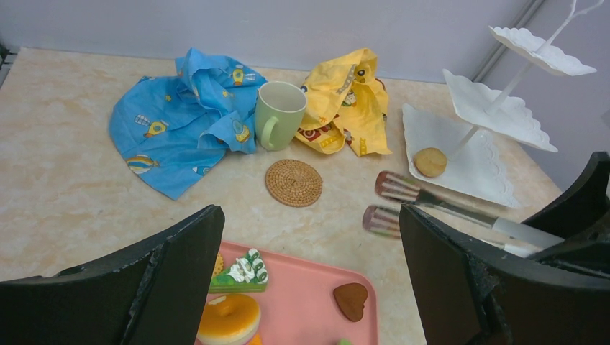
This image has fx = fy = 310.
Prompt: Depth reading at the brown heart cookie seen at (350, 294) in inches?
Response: 16.3 inches

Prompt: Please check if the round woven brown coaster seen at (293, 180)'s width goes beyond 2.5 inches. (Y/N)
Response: Y

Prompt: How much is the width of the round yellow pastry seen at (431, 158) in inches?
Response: 2.4 inches

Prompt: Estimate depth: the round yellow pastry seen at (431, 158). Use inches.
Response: 24.0 inches

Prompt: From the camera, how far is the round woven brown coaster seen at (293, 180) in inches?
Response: 20.8 inches

